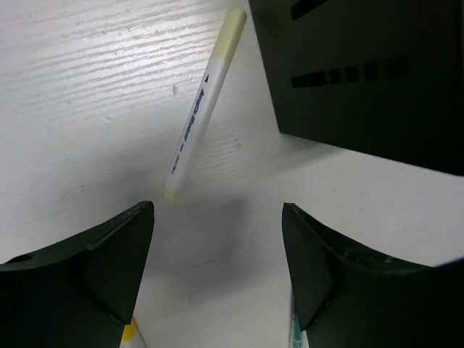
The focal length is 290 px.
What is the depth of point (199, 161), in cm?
19.1
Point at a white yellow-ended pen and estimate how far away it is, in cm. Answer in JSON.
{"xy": [222, 54], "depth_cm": 17.7}
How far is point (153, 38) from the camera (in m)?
0.167
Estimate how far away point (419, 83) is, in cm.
8.2
